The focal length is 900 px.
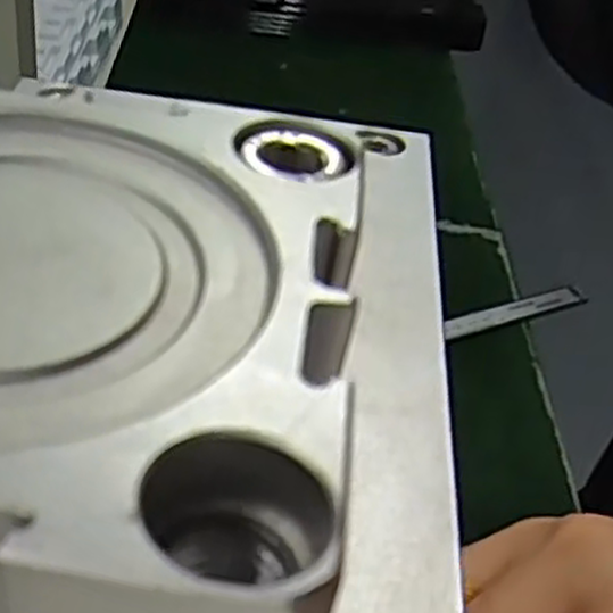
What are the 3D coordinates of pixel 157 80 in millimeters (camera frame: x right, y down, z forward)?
(-145, -214, 882)

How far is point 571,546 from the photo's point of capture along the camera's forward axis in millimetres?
205

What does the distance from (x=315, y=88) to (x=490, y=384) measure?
481mm

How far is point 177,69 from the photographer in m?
0.875

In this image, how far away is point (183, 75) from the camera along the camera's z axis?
881 millimetres

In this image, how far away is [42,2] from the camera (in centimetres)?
74.5

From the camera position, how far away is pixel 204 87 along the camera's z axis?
871mm

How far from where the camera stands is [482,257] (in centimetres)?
61.0

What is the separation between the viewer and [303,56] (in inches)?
34.86

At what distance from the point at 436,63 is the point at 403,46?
35mm

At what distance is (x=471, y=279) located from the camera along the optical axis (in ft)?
1.915

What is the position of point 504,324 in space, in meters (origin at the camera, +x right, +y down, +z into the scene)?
(0.116, 0.013, 0.555)

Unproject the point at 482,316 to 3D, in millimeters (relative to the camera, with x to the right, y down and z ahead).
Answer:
(103, 8, 554)

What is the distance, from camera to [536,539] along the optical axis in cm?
21.1
